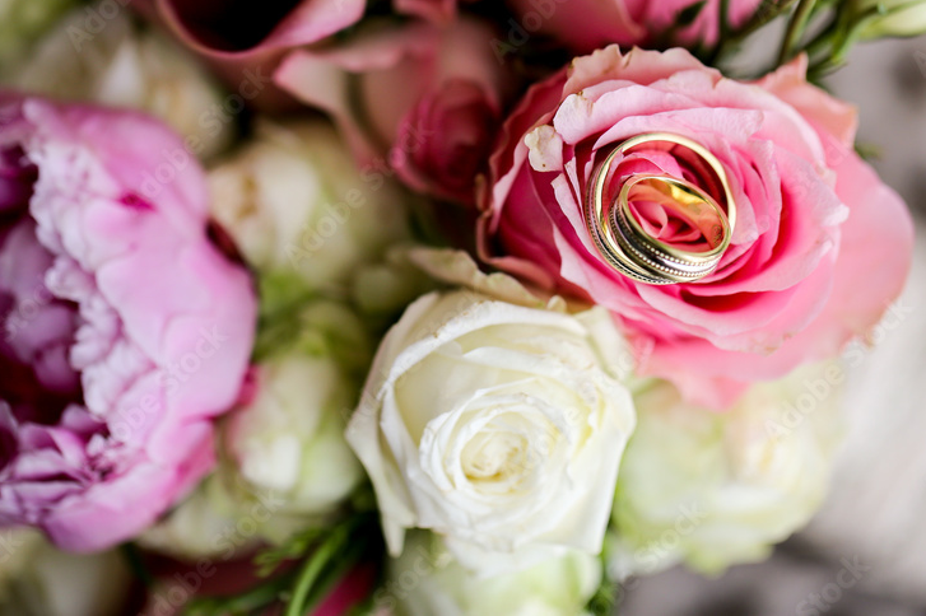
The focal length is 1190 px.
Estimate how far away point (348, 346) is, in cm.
20.2
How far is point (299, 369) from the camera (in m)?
0.197
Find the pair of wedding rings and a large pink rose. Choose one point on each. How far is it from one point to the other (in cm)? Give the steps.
Pair of wedding rings: at (671, 200), depth ~ 16.4 cm
Large pink rose: at (778, 234), depth ~ 16.5 cm
Offset across the image ~ 1.6 cm
Depth offset = 16.5 - 16.4 = 0.1 cm
Distance = sqrt(offset across the image**2 + depth offset**2) = sqrt(1.6**2 + 0.1**2) = 1.6 cm
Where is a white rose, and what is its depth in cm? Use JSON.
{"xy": [496, 429], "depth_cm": 17.8}
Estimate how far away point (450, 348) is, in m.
0.177
